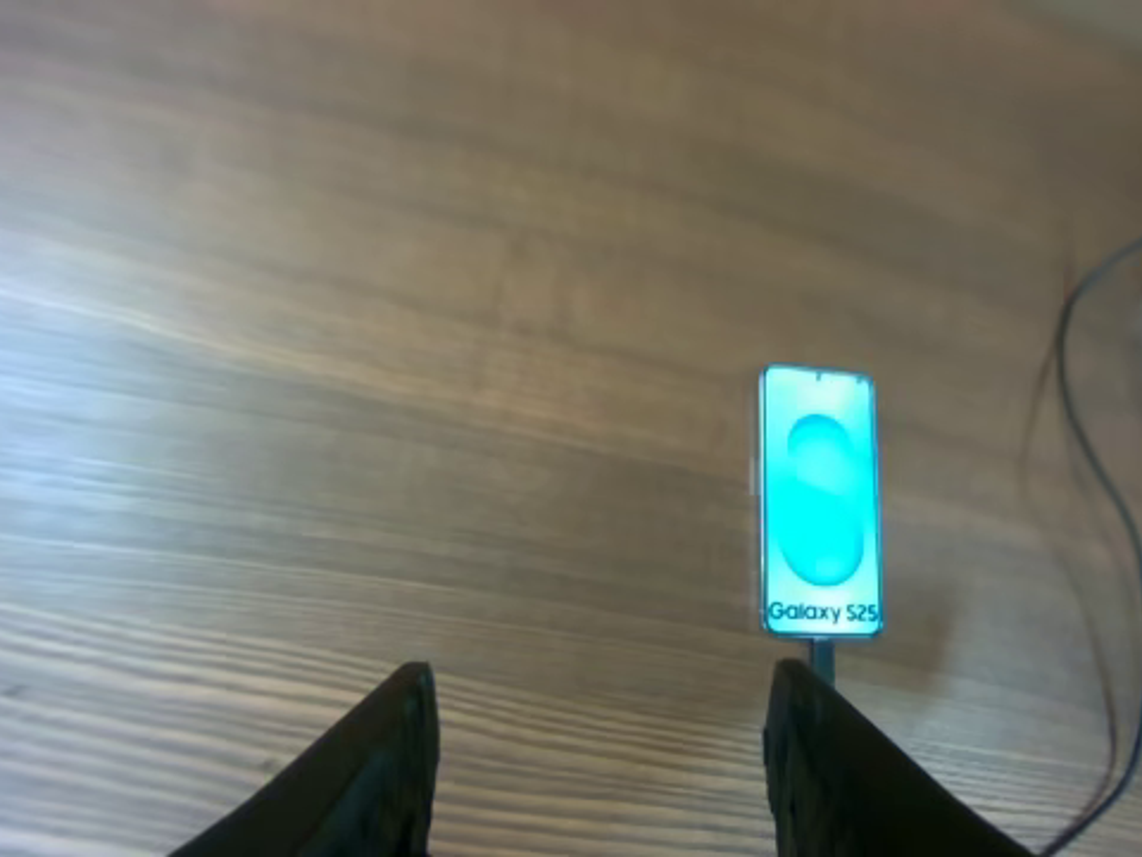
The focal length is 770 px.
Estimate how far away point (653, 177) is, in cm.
44.5
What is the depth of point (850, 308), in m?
0.461
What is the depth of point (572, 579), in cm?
38.2
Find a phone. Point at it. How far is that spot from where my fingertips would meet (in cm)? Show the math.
Where the fingertips would meet: at (600, 703), depth ≈ 9.5 cm
Phone: at (822, 486), depth ≈ 42.1 cm
Ahead = object depth - fingertip depth = 42.1 - 9.5 = 32.6 cm
Right of the fingertips ≈ 11.7 cm
Down from the fingertips ≈ -0.3 cm
Total distance = √(ahead² + right² + down²) = √(32.6² + 11.7² + (-0.3)²) = 34.6 cm
